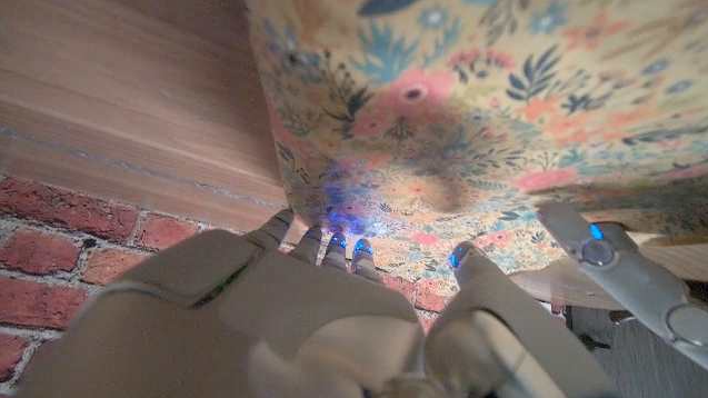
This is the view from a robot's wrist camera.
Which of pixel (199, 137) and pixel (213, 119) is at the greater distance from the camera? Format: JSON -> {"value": "pixel (199, 137)"}
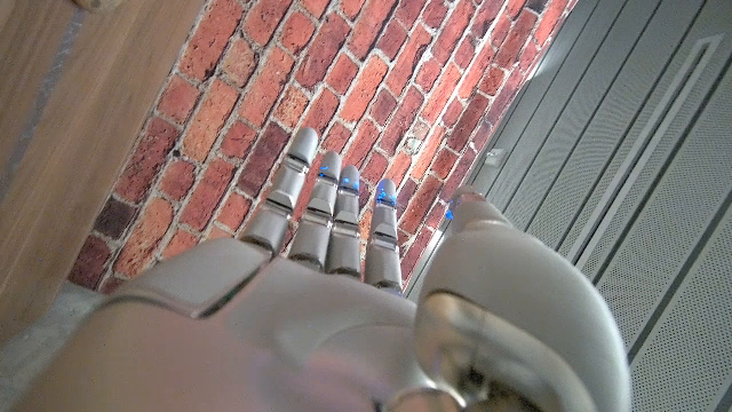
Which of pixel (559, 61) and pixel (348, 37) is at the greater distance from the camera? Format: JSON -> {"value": "pixel (559, 61)"}
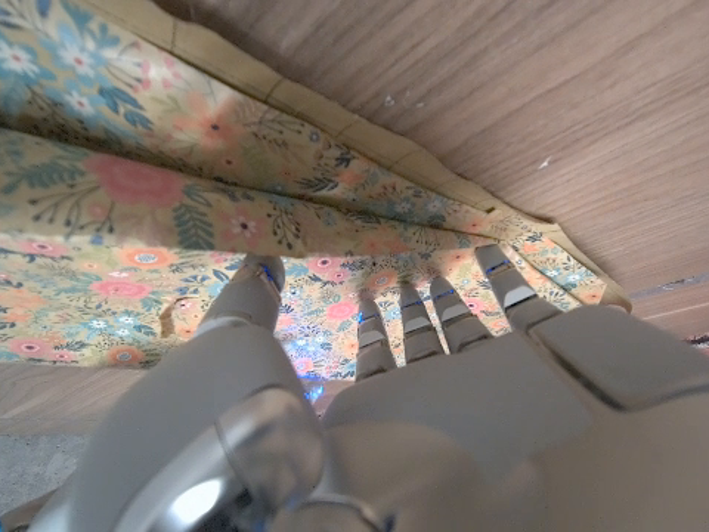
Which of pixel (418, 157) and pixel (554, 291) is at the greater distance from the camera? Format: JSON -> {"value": "pixel (554, 291)"}
